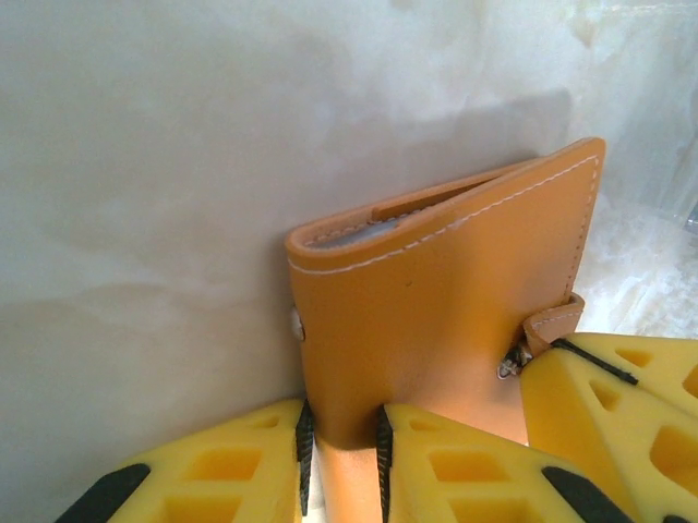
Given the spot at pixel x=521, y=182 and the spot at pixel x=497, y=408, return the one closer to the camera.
The spot at pixel x=521, y=182
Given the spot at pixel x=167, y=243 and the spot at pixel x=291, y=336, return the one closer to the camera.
The spot at pixel x=167, y=243
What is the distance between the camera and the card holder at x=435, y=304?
80 mm
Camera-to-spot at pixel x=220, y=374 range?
77 mm
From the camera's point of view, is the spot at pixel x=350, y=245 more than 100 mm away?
No
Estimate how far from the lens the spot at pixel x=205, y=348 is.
73 mm
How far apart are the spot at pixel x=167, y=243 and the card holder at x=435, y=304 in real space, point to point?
47 mm
